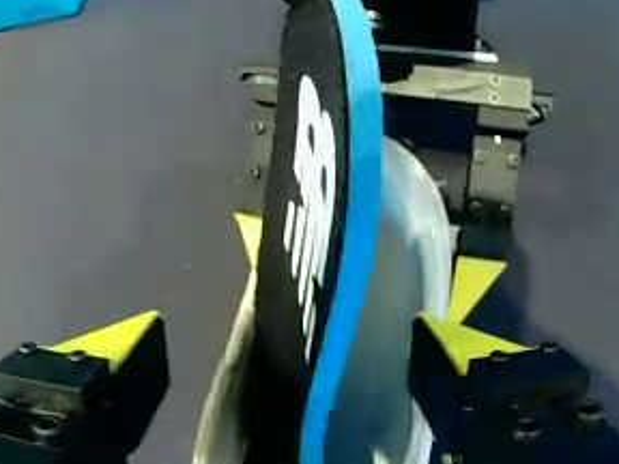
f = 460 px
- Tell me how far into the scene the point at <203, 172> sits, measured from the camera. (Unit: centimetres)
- 27 centimetres.
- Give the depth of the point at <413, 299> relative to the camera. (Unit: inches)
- 6 inches.
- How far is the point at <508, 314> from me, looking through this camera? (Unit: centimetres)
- 21 centimetres.
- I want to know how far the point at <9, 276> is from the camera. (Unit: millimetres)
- 302 millimetres.
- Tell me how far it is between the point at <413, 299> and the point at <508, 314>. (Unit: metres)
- 0.10 metres.
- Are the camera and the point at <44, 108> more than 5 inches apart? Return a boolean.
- True
